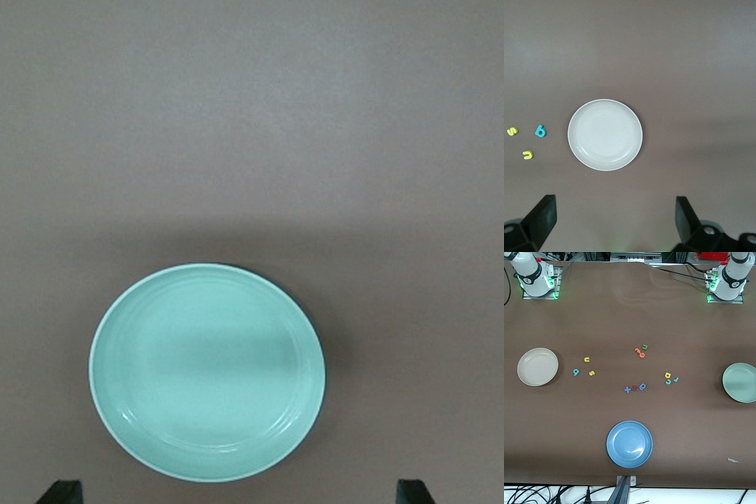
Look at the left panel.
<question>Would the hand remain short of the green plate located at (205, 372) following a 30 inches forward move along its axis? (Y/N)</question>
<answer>N</answer>
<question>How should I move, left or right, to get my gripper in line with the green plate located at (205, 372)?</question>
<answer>That's left.</answer>
